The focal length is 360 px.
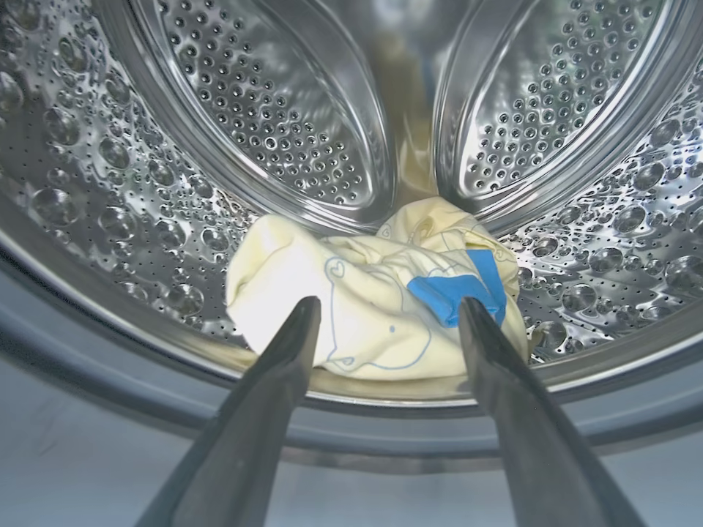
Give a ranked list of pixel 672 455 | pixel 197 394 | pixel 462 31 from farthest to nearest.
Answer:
pixel 462 31
pixel 197 394
pixel 672 455

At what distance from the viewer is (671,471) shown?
4.43 inches

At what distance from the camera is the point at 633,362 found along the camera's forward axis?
136mm

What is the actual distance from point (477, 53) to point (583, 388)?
30.0 cm

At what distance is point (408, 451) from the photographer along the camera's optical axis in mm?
158

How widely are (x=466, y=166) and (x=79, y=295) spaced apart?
1.084 ft

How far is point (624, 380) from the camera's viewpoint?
13.6 centimetres

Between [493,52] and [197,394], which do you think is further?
[493,52]

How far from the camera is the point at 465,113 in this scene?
13.47 inches

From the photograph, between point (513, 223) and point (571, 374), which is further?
point (513, 223)

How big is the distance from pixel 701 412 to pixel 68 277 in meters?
0.253

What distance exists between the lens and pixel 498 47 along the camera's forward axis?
30.8 centimetres

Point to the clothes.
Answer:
(362, 307)

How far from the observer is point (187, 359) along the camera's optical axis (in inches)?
7.05

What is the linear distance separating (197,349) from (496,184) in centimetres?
31.6

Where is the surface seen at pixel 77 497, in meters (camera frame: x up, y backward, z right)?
(-0.073, -0.119, -0.086)

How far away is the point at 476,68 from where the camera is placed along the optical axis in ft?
1.058

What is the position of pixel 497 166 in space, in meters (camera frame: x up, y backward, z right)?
(0.099, -0.355, 0.151)
